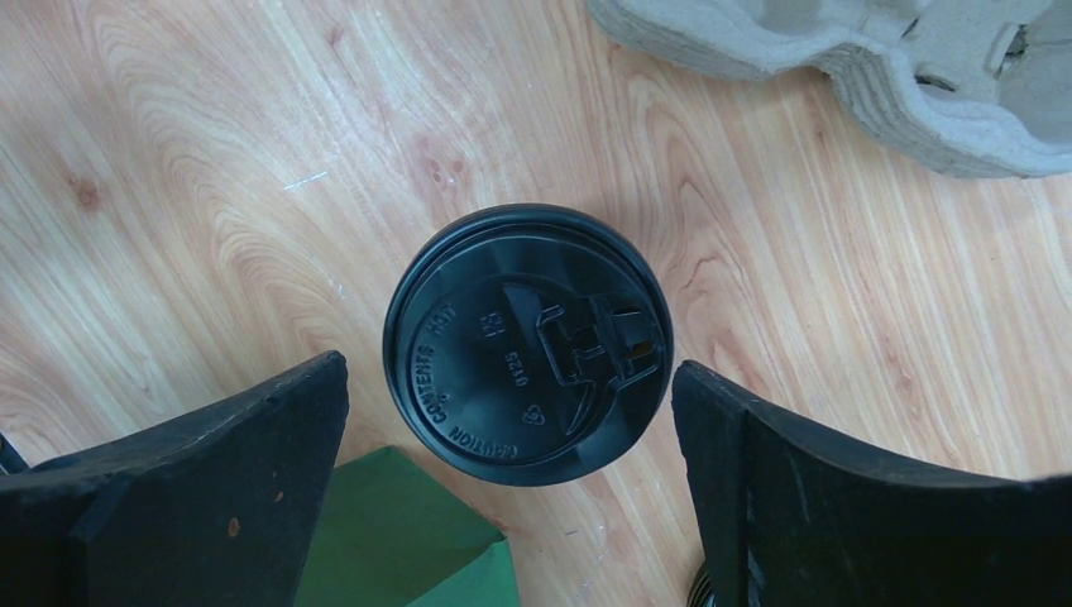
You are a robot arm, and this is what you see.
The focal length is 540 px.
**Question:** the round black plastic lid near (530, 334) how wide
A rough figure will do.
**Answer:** Around 3 in

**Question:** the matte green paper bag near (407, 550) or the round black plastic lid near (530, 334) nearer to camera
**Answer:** The round black plastic lid

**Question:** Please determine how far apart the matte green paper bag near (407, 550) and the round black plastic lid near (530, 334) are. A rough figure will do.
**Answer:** Around 5 in

